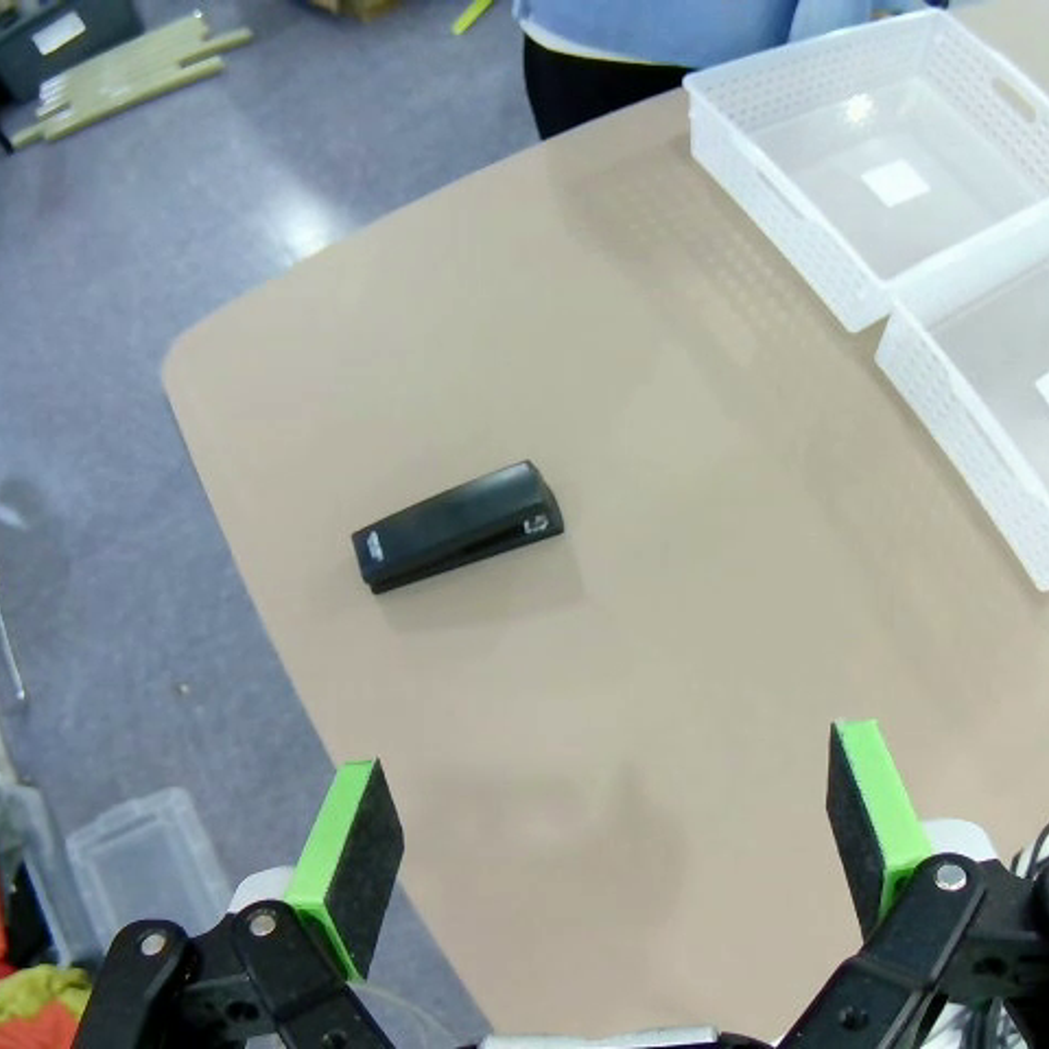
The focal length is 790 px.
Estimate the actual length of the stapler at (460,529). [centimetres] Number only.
11.5
